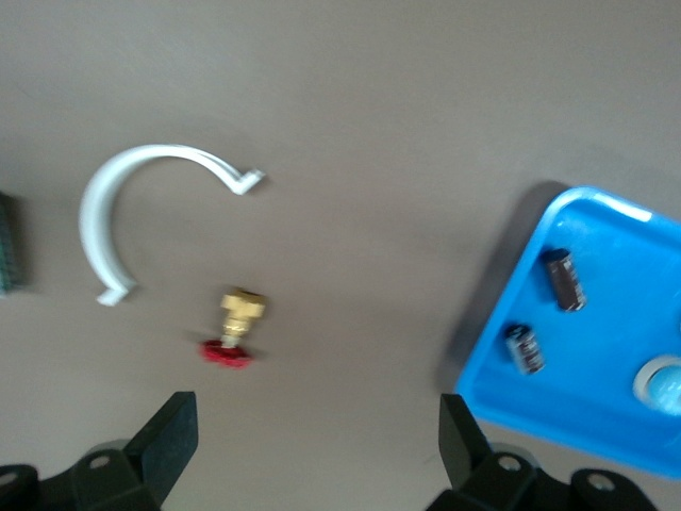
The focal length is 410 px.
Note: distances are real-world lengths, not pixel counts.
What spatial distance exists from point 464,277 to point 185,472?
393 mm

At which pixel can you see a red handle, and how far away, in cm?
(236, 325), 40.4 cm

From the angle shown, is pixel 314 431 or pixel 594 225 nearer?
pixel 594 225

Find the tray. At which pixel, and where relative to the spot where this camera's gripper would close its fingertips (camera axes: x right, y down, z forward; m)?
[596, 426], offset (0.311, 0.135, 0.321)

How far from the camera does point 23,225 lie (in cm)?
39.5

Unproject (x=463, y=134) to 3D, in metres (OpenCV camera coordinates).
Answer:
(0.114, -0.120, 0.392)

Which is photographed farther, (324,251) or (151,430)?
(324,251)

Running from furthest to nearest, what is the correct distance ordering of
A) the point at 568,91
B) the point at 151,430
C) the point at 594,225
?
the point at 594,225
the point at 568,91
the point at 151,430

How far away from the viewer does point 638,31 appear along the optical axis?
375 mm

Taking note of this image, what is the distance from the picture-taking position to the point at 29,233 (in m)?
0.398

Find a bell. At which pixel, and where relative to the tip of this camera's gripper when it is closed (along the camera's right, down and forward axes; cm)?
(662, 383), offset (36.7, 7.6, 29.3)

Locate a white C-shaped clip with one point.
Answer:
(95, 218)

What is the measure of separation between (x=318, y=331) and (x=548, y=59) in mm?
345

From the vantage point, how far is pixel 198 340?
0.437 m

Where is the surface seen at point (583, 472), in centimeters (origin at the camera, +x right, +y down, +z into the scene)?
(5.9, 5.2, 10.0)

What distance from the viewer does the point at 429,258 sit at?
425 millimetres

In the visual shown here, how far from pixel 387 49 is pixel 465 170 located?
13.3cm

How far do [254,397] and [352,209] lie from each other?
23.6 centimetres

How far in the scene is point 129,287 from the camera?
41.1 cm

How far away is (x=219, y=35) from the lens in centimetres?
35.8

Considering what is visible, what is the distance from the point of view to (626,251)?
0.433 m
